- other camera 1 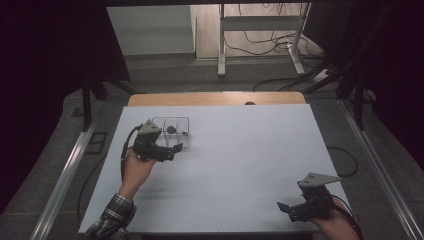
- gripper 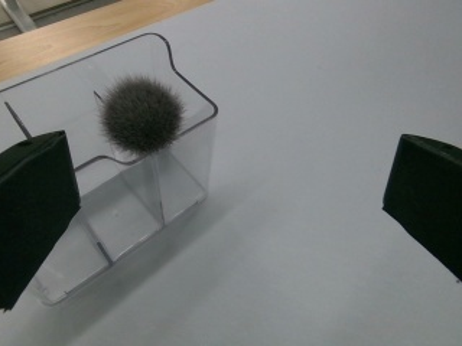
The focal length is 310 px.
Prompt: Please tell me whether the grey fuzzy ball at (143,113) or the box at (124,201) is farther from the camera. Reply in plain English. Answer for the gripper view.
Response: That's the box.

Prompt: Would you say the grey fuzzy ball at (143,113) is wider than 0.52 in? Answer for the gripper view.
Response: yes

